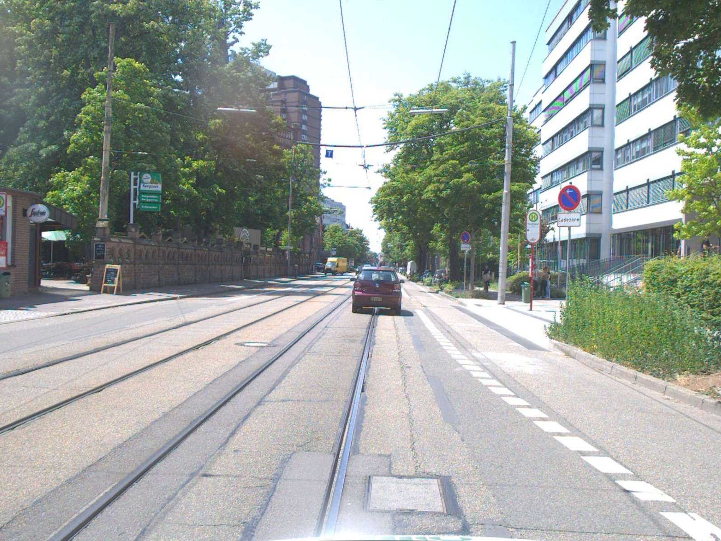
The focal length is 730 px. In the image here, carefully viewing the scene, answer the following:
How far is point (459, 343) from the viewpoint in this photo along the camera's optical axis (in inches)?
593

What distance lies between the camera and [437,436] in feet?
21.4

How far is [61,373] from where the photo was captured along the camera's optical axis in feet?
32.0

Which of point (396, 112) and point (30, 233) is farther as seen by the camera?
point (396, 112)

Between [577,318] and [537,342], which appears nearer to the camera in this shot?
[577,318]

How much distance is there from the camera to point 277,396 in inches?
331

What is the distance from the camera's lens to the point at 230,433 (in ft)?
21.7

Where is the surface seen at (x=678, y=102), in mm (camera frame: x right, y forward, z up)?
(5456, 12348, 2741)

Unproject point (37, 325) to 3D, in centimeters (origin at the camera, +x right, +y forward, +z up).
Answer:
(-720, 1640, -117)

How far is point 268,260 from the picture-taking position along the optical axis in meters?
70.8

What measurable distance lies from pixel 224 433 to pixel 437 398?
2.97 metres

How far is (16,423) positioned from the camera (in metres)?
6.79

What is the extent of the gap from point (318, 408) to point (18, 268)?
67.3 ft

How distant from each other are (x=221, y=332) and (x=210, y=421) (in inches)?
355

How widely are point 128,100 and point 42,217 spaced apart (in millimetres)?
10722

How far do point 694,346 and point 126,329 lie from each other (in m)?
11.4

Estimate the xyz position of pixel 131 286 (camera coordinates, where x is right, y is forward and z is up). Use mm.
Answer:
(-10232, 32743, -676)

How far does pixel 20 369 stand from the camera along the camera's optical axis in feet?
33.0

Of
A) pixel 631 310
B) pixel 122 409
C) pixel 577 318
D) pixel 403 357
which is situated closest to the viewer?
pixel 122 409

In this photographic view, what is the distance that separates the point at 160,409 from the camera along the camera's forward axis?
24.6ft

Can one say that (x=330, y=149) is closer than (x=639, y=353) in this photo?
No

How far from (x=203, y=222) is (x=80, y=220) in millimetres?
20927

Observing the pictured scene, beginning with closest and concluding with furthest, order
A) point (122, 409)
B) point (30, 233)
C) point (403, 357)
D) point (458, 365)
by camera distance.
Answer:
point (122, 409) < point (458, 365) < point (403, 357) < point (30, 233)
